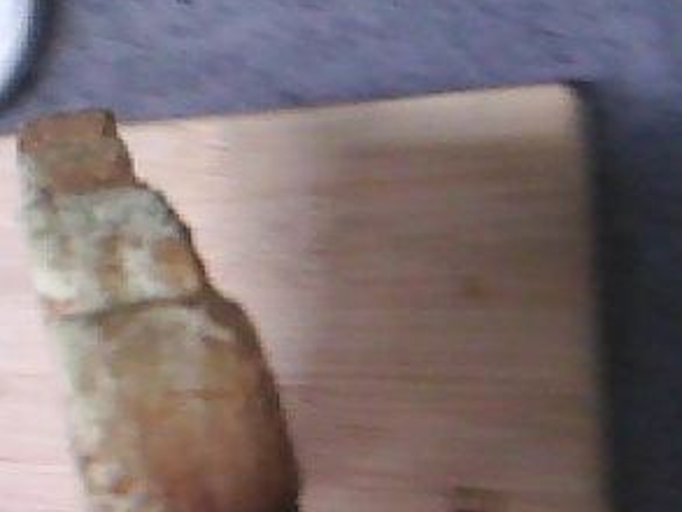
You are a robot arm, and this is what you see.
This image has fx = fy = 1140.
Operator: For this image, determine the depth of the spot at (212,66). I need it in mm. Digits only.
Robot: 299
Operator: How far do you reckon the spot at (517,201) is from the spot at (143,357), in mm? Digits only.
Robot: 172
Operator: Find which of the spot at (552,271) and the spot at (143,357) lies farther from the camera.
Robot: spot at (552,271)
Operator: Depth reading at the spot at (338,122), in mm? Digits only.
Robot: 266
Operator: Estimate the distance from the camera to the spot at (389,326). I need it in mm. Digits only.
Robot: 258
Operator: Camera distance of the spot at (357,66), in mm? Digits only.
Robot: 285
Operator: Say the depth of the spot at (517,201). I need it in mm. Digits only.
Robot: 251
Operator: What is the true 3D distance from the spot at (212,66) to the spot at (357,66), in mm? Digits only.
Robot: 40
